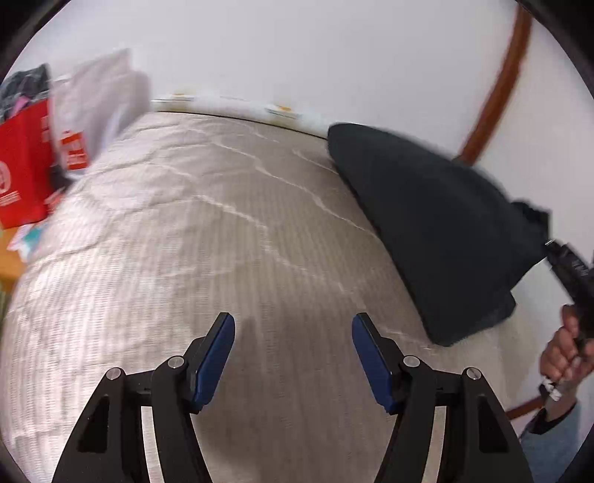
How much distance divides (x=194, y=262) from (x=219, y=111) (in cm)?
39.1

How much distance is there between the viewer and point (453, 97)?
1.487ft

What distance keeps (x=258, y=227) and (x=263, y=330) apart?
101 millimetres

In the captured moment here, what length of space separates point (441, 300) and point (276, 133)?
0.415m

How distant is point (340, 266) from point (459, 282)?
111mm

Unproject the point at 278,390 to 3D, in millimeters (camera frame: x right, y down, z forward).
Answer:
(-8, 81, 120)

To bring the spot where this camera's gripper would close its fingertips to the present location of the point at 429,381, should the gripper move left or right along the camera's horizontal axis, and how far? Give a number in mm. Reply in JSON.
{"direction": "right", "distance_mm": 47}

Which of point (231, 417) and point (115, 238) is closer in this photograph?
point (231, 417)

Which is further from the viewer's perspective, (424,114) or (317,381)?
(424,114)

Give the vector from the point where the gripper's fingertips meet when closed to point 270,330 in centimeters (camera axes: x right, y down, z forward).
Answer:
(-1.4, 1.5, 1.7)

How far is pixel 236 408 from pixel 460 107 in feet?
2.981

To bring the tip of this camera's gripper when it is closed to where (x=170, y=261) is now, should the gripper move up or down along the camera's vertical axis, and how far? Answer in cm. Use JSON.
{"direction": "up", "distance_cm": 3.1}

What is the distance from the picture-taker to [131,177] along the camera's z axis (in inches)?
8.05

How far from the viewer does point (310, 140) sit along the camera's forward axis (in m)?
0.455

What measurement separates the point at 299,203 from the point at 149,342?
0.696ft

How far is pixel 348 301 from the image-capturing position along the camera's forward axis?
0.613 feet

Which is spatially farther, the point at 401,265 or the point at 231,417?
the point at 401,265

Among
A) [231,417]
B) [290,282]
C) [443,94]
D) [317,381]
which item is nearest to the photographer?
[231,417]

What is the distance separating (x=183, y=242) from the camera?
0.173m

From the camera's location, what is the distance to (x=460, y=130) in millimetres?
545

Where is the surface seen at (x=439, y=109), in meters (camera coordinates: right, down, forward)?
(0.455, -0.453, 0.490)

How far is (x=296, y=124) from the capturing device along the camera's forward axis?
452 mm

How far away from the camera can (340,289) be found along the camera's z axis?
7.61 inches

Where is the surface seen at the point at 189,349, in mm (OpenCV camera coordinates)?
(-41, 37, 79)

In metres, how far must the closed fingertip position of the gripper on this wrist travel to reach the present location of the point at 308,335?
0.033

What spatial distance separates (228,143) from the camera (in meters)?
0.322

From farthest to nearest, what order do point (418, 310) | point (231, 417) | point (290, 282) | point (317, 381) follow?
point (418, 310), point (290, 282), point (317, 381), point (231, 417)
